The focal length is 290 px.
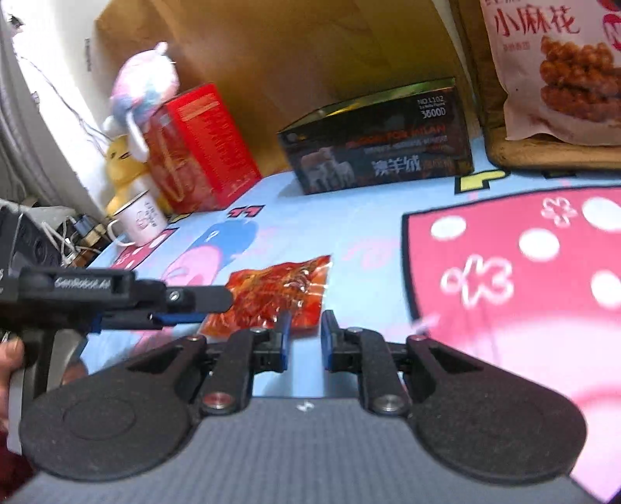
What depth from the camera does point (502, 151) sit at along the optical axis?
0.733 ft

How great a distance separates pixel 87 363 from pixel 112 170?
0.410 meters

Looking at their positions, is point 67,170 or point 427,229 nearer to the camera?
point 427,229

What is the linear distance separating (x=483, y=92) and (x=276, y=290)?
1.101ft

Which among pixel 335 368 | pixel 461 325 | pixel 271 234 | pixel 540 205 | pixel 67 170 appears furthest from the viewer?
pixel 67 170

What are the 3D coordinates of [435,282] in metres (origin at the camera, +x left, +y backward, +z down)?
(-0.077, -0.157, 0.020)

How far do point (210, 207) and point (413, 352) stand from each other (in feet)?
1.461

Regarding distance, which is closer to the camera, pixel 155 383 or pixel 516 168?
pixel 155 383

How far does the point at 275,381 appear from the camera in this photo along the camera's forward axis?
0.504 ft

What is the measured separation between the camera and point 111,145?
50.3cm

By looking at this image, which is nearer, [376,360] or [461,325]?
[376,360]

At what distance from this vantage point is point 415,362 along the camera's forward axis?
0.077m

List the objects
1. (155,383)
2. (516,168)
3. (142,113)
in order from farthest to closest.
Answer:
1. (142,113)
2. (516,168)
3. (155,383)

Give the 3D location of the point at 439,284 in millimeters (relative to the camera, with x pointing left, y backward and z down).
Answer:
(-79, -155, 21)

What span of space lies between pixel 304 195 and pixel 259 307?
0.636 ft

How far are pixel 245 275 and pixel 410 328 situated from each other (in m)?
0.144

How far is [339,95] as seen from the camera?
372mm

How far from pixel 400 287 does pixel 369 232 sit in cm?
7.1

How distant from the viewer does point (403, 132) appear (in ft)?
0.792

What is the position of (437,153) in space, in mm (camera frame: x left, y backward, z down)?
(-124, -238, -88)

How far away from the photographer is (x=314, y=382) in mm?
143

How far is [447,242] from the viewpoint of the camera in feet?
0.584

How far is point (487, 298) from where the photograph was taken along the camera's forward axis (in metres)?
0.130
